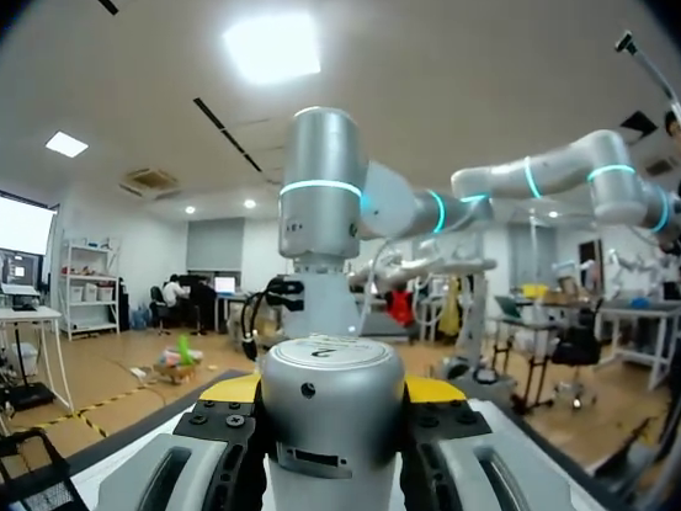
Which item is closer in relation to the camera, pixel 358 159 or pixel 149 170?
pixel 358 159

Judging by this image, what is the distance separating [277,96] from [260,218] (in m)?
3.37

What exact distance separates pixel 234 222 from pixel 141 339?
2987 mm

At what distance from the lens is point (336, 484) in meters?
0.07

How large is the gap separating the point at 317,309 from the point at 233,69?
219.6cm

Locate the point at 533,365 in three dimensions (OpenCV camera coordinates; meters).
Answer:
(1.443, 0.796, 1.418)

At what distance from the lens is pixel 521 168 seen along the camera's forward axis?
462 mm

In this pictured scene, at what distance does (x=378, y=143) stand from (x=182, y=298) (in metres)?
4.50

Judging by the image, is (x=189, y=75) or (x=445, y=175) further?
(x=445, y=175)

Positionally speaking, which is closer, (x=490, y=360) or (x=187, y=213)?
(x=490, y=360)

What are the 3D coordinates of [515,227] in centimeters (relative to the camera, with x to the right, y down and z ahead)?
(354.8, -60.7, 443.1)

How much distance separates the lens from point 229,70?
1.58m

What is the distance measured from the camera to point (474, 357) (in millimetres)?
1852

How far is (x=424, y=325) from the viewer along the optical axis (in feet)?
15.09

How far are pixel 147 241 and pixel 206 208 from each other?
1.48m

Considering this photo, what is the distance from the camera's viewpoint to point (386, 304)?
4369 millimetres

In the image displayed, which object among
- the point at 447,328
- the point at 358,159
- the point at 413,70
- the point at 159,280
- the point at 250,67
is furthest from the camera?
the point at 159,280

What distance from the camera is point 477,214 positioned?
0.56m

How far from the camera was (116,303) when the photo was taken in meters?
3.31

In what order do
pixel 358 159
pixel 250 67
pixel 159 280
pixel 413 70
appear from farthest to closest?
1. pixel 159 280
2. pixel 413 70
3. pixel 250 67
4. pixel 358 159

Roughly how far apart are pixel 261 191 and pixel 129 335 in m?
3.44

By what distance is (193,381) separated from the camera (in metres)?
2.09

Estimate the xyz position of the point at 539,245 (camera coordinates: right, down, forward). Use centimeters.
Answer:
(364.4, -21.9, 375.6)
